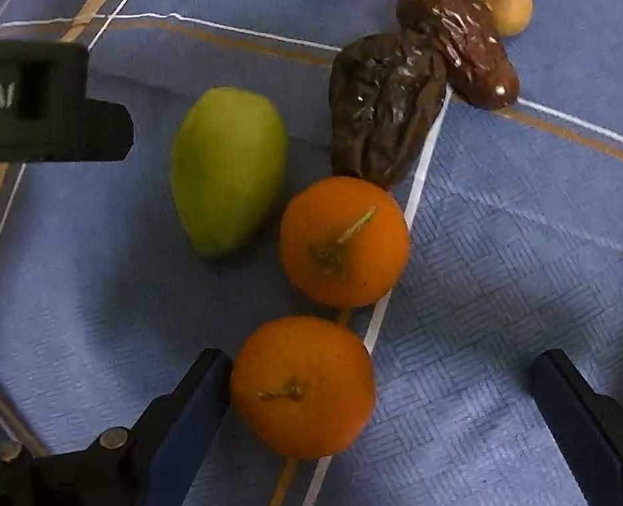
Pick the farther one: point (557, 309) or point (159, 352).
point (159, 352)
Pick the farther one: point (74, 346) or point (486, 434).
point (74, 346)
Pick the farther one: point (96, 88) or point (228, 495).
point (96, 88)
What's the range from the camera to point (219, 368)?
roughly 10.6 centimetres
